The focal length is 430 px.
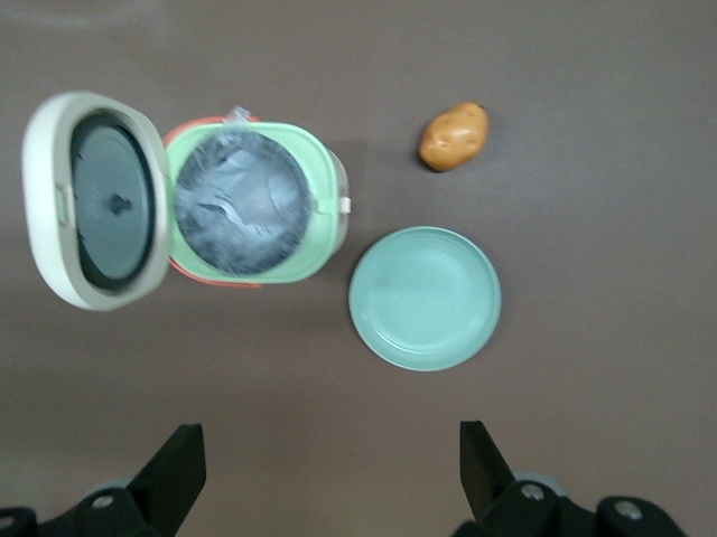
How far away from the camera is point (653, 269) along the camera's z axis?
56.3 centimetres

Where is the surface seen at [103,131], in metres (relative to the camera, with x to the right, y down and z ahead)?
(-0.216, -0.115, 0.355)

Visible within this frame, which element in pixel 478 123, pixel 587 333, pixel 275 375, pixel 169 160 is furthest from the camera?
pixel 275 375

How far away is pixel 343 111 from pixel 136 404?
546 millimetres

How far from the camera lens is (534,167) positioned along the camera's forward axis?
0.561m

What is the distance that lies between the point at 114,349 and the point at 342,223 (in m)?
0.439

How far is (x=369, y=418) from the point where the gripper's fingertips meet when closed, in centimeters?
50.9

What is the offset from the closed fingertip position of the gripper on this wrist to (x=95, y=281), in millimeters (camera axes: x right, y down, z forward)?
(-208, -44, 193)

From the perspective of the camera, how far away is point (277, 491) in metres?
0.669

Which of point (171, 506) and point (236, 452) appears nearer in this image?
point (171, 506)

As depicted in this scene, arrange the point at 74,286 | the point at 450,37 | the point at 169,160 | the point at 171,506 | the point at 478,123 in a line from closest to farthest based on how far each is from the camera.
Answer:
the point at 171,506, the point at 74,286, the point at 169,160, the point at 478,123, the point at 450,37

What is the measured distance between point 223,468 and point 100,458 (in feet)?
0.685

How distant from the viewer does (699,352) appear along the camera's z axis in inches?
22.52

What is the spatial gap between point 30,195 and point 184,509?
0.934 ft

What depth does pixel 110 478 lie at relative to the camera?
697mm

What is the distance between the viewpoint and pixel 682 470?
0.598m

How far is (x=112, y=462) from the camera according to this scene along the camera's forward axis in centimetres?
69.2

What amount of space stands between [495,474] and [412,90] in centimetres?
54.1

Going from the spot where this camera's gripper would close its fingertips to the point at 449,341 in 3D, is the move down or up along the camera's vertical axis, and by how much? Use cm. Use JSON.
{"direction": "down", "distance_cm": 4.7}

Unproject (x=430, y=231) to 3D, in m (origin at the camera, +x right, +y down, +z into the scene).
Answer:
(0.088, -0.051, 0.570)

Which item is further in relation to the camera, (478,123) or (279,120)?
(279,120)

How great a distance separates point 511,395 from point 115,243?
525mm

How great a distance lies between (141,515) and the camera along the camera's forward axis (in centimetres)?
9.6

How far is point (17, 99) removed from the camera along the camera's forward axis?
620mm

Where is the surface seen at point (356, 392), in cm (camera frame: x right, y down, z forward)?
(-1.0, 18.0, 63.1)

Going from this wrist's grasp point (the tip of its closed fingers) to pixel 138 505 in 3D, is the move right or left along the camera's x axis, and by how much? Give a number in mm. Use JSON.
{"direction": "left", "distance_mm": 44}
